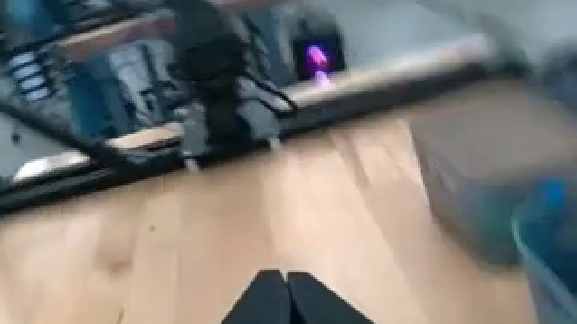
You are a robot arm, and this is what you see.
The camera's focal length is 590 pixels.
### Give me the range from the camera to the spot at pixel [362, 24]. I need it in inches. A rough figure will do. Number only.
134

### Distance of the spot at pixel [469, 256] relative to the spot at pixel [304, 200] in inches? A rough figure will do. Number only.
7

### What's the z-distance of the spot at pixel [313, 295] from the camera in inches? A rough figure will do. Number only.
4

